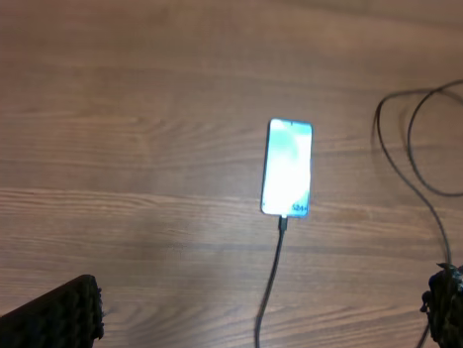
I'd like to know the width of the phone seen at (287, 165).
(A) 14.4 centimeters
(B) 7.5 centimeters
B
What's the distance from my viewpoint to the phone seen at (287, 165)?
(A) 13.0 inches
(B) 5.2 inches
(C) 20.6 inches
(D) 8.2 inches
C
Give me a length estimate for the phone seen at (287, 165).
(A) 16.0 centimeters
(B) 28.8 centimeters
A
